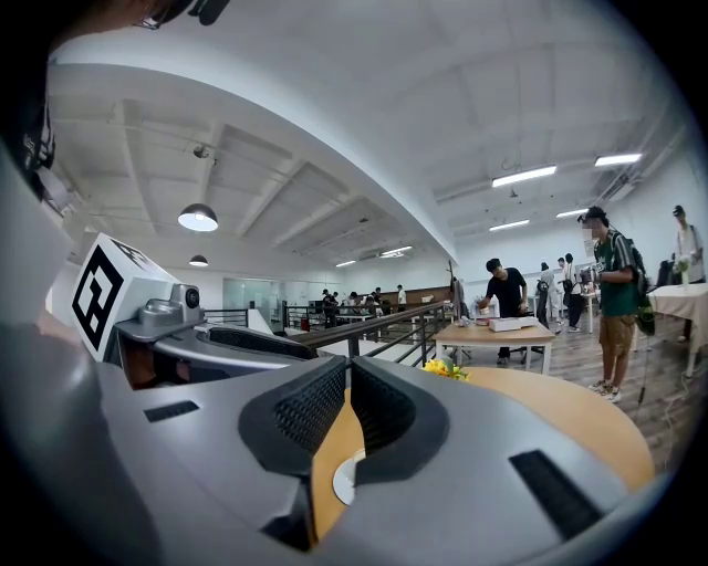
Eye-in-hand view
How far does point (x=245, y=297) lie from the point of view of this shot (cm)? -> 582.9cm
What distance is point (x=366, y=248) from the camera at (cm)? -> 669.1cm
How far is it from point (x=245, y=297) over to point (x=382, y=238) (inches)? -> 224.2in
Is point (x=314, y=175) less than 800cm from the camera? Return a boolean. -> true
